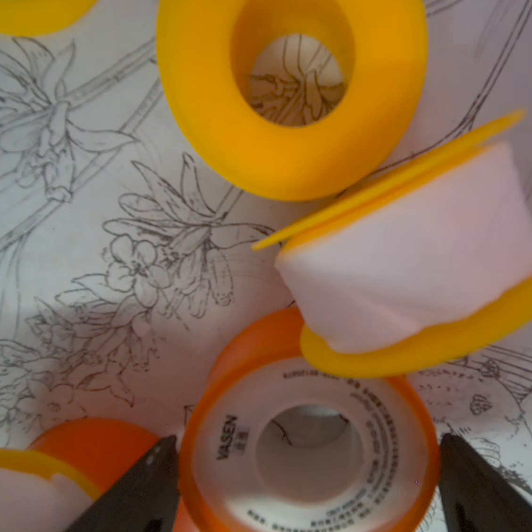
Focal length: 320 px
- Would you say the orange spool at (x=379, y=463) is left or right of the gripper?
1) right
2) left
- 1) right
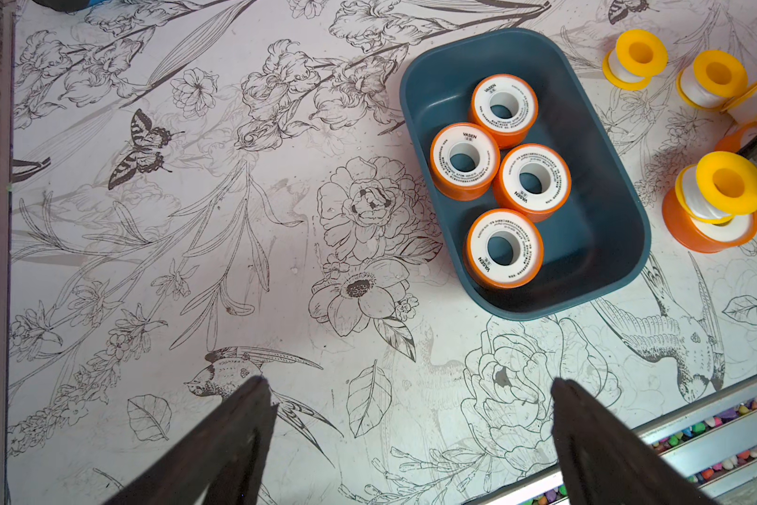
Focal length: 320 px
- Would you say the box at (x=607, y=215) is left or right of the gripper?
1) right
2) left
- 1) right
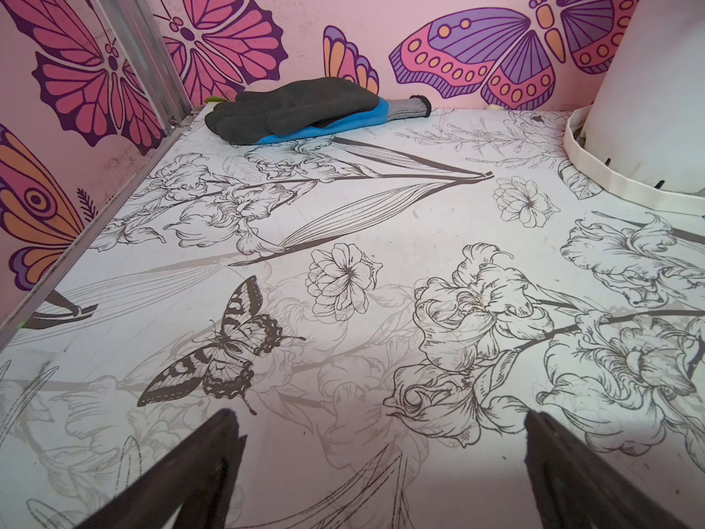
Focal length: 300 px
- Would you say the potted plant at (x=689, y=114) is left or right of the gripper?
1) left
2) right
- 2) right
